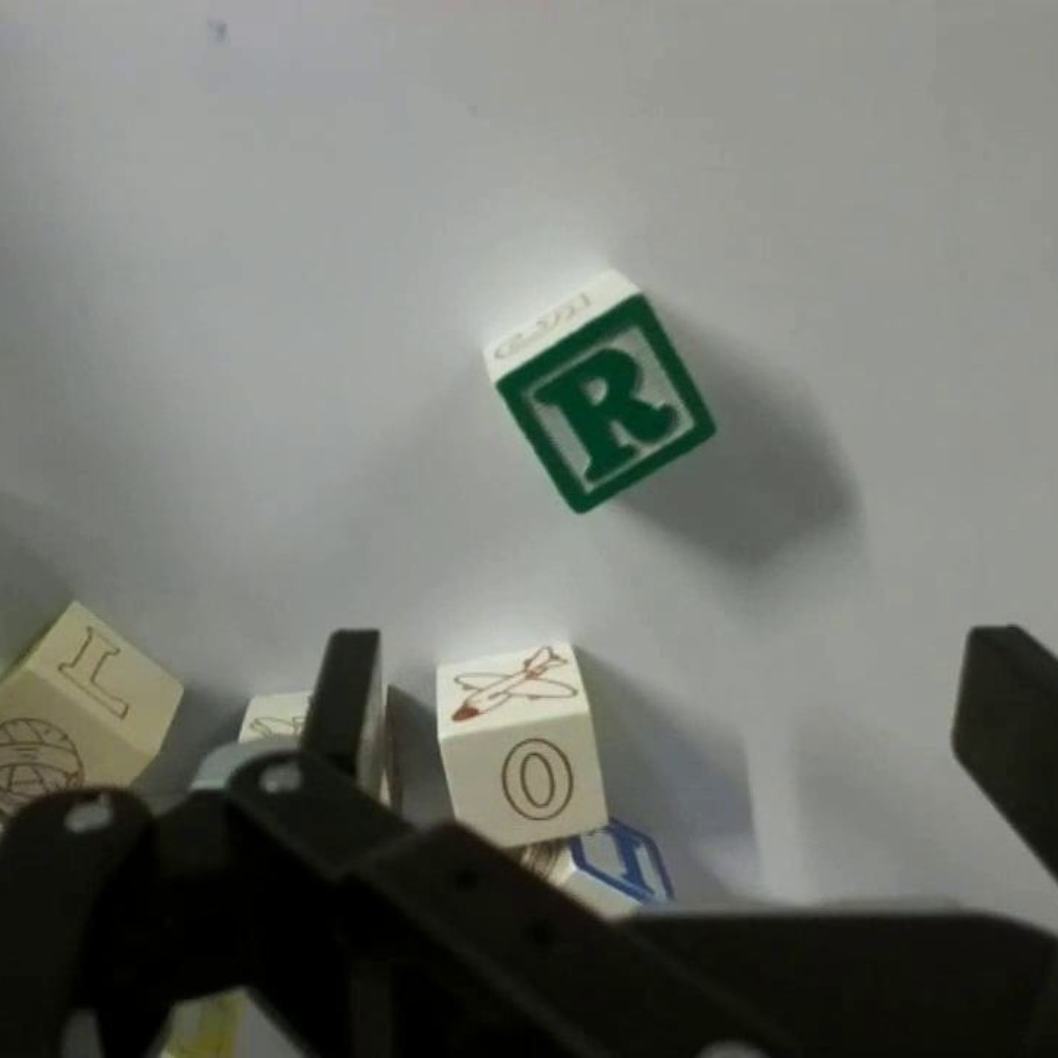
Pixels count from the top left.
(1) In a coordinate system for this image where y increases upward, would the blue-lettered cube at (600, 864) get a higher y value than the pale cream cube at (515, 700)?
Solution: No
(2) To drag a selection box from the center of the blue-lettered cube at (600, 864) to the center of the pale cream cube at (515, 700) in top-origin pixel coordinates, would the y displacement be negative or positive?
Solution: Negative
